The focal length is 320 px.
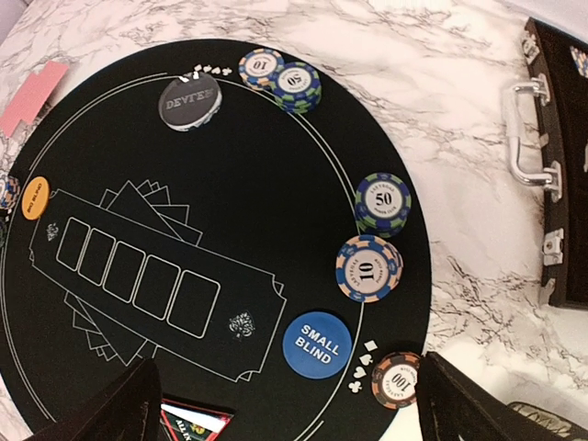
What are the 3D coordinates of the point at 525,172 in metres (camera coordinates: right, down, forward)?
(0.200, -0.039, 0.212)

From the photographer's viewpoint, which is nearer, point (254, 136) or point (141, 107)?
point (254, 136)

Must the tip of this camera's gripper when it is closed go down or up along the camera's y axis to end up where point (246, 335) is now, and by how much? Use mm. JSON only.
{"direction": "down", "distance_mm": 34}

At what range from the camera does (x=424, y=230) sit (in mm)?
221

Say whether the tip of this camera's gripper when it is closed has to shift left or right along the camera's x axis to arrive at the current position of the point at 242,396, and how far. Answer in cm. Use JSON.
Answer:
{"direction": "left", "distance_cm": 3.4}

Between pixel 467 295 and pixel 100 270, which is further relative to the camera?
pixel 100 270

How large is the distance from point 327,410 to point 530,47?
1.279ft

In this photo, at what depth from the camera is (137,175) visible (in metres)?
0.262

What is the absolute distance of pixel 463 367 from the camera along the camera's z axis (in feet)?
0.644

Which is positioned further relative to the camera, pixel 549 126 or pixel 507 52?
pixel 507 52

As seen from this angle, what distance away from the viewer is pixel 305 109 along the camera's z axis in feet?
0.825

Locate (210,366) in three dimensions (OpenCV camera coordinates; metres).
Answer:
(-0.057, 0.111, 0.217)

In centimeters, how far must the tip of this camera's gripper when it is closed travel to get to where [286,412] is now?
14.1

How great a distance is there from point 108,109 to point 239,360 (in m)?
0.277

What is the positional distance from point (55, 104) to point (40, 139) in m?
0.050

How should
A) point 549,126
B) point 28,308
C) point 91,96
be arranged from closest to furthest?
point 549,126, point 28,308, point 91,96

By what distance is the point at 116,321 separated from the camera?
23.4 centimetres

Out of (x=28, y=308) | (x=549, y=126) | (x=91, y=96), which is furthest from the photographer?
(x=91, y=96)

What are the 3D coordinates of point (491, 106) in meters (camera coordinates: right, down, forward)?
(0.190, -0.104, 0.240)

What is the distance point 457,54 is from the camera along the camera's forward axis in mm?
256

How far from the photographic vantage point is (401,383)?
18.6cm

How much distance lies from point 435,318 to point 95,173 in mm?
325

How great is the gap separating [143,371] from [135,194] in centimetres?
20.8

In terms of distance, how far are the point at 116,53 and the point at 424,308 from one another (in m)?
0.417

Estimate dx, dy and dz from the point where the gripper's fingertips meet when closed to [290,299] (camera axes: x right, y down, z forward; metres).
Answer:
(0.002, 0.006, 0.129)

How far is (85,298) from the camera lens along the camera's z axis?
0.242m

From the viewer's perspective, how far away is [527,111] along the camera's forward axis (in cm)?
23.1
